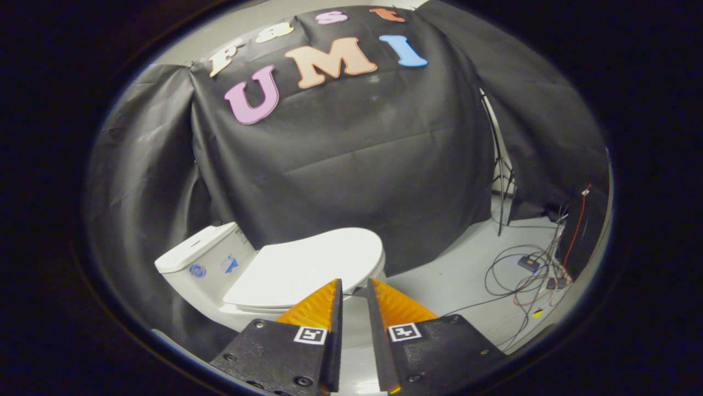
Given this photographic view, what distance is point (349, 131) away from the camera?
619 mm

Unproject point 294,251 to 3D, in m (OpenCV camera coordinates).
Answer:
(-0.186, 0.171, 0.485)

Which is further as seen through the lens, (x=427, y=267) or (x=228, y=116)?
(x=427, y=267)

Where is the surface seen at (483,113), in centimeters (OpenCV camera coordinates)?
(71.8, -57.4, 67.0)

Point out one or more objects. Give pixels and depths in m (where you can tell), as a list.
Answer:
- thin stand pole (500,181): 0.851 m
- white toilet (214,275)

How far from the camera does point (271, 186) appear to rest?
656 mm

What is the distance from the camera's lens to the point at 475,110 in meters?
0.63

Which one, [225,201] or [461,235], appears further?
[461,235]

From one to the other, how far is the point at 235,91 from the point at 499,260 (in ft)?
5.21

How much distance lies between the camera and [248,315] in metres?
0.26

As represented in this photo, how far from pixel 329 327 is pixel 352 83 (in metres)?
0.79

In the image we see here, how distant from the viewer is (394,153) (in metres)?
0.66

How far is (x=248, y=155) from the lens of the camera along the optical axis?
0.62 meters

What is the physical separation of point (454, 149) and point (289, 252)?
79.9 centimetres

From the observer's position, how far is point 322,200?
0.69m

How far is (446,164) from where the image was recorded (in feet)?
2.26

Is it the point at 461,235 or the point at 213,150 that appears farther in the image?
the point at 461,235

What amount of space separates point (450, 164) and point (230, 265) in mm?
943
